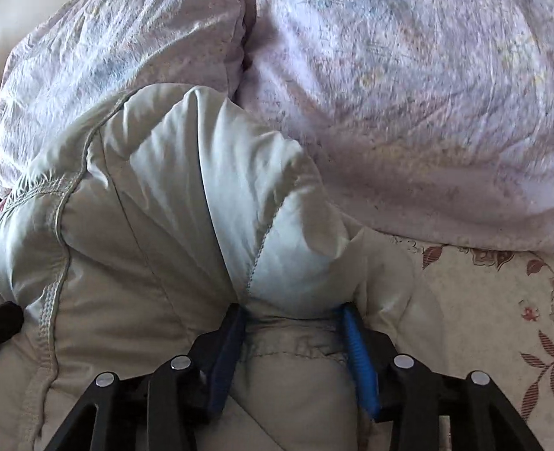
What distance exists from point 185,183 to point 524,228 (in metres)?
0.281

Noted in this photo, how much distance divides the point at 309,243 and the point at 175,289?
0.195ft

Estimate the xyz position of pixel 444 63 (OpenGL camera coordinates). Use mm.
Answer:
(121, 125, -145)

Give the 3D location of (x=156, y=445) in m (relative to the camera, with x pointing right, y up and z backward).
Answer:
(-0.028, -0.047, -0.040)

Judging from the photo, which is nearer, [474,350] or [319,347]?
[319,347]

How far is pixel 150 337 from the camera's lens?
0.316 feet

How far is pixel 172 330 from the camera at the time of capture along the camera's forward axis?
10.1 cm

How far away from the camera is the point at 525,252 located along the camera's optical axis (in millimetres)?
187

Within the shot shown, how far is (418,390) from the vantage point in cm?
5.4

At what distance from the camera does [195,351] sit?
0.078m

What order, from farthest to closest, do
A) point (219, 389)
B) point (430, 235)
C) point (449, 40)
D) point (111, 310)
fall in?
point (430, 235), point (449, 40), point (111, 310), point (219, 389)

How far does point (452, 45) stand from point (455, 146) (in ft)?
0.283

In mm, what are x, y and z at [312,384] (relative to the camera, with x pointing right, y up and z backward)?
(13, -60, -88)

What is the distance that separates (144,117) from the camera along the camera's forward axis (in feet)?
0.353

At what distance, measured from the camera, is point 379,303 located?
4.15 inches

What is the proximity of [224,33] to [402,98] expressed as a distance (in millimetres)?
166

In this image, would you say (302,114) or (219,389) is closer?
(219,389)

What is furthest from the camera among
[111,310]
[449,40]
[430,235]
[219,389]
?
[430,235]

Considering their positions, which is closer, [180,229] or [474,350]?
[180,229]

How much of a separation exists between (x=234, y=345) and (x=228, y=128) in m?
0.081

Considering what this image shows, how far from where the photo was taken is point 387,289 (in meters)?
0.108

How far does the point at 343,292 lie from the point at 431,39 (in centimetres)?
19.5

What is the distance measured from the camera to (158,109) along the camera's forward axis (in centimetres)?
11.0
